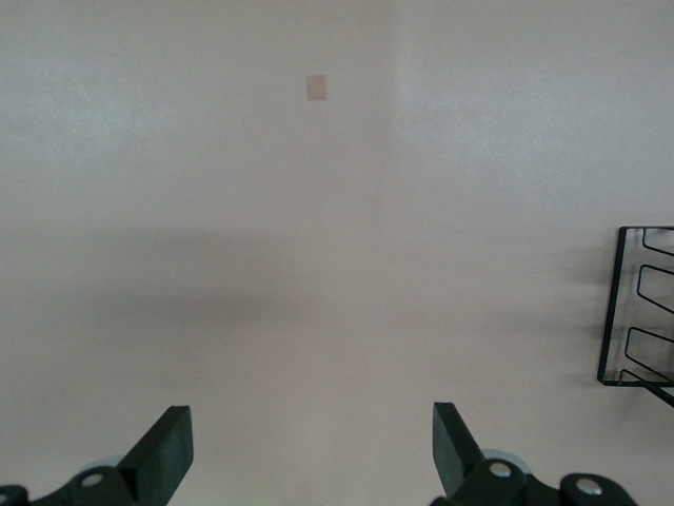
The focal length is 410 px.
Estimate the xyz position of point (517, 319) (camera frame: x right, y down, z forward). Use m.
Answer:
(0.246, 0.087, 0.565)

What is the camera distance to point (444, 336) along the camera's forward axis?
1.874ft

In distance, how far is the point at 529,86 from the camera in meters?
0.506

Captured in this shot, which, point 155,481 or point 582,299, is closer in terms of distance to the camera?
point 155,481

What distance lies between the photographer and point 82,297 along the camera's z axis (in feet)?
1.867

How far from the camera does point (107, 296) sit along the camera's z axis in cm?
56.8

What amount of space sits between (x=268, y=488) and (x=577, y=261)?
560mm

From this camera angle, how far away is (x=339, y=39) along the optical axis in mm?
498

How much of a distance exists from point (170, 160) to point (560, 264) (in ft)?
1.764

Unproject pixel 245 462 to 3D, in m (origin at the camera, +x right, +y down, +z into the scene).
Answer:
(-0.143, 0.310, 0.615)

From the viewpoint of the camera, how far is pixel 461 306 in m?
0.562

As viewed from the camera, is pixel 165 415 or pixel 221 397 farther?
pixel 221 397

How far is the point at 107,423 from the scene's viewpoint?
0.606m

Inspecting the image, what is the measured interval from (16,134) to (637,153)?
804 millimetres

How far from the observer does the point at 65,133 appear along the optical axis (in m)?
0.525

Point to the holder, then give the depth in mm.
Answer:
[610,316], 559 mm

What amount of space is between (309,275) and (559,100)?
15.38 inches
